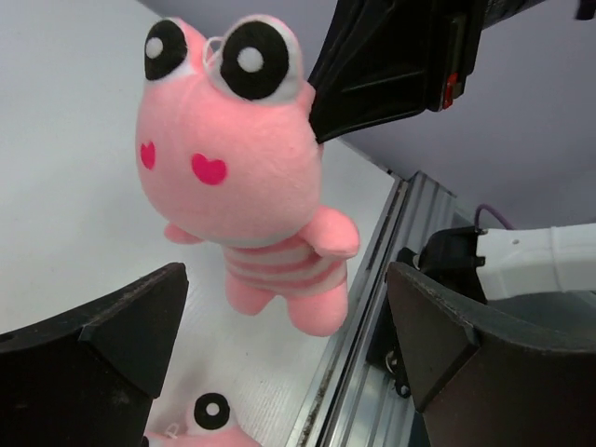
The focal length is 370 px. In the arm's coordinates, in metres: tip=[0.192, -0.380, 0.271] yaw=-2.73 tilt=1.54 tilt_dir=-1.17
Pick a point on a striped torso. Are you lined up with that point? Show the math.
Striped torso: pixel (286, 267)
Going straight down, the gripper lands at: (187, 401)
Offset right in the picture ≈ 0.023 m
Offset up in the picture ≈ 0.040 m
Picture right, in the arm's axes = (cos(yaw), sin(yaw)) = (cos(-2.73), sin(-2.73)) = (-0.916, -0.400)
Picture up, in the arm's axes = (-sin(yaw), cos(yaw)) = (0.400, -0.916)
Move = offset right * picture right + offset up * picture up = 0.023 * (-0.916, -0.400) + 0.040 * (0.400, -0.916) = (-0.005, -0.046) m
New position = tip + move = (0.192, -0.380) + (-0.005, -0.046) = (0.187, -0.426) m
Distance to move = sqrt((-0.005)^2 + (-0.046)^2) = 0.046 m
Lined up (within 0.02 m)? 0.046 >= 0.02, so no
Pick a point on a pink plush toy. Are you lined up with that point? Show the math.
Pink plush toy: pixel (228, 151)
Going straight down, the gripper lands at: (187, 401)
Offset right in the picture ≈ -0.032 m, ignoring height (the point only appears right of the landing spot because of the viewpoint)
Offset up in the picture ≈ 0.044 m
Picture right, in the arm's axes = (cos(yaw), sin(yaw)) = (cos(-2.73), sin(-2.73)) = (-0.916, -0.400)
Picture up, in the arm's axes = (-sin(yaw), cos(yaw)) = (0.400, -0.916)
Move = offset right * picture right + offset up * picture up = -0.032 * (-0.916, -0.400) + 0.044 * (0.400, -0.916) = (0.047, -0.028) m
New position = tip + move = (0.192, -0.380) + (0.047, -0.028) = (0.239, -0.408) m
Distance to move = sqrt(0.047^2 + (-0.028)^2) = 0.055 m
Lined up (within 0.02 m)? 0.055 >= 0.02, so no
